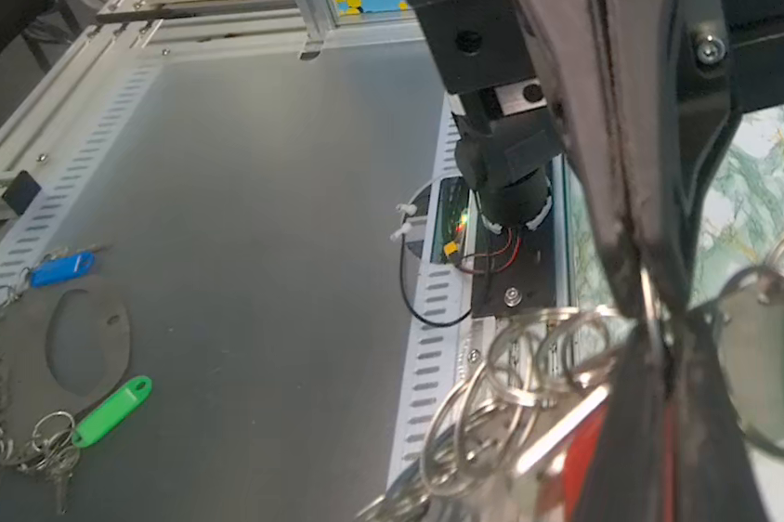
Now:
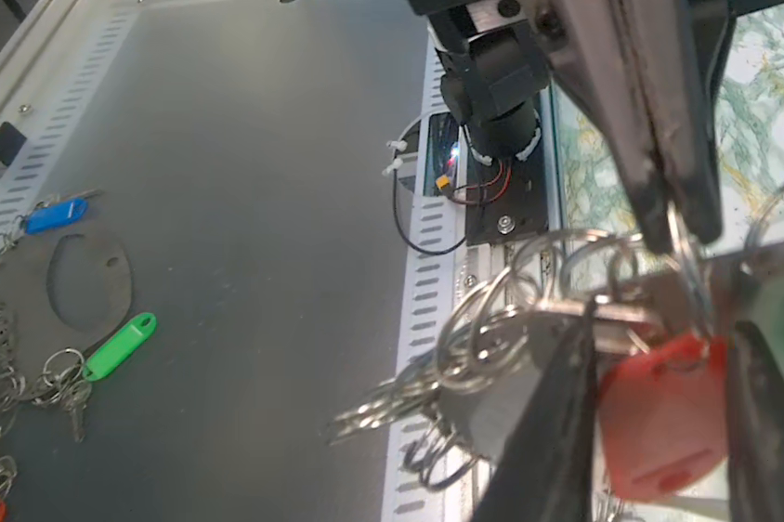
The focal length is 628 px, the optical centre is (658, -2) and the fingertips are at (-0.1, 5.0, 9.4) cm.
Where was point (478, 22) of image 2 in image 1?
[505, 105]
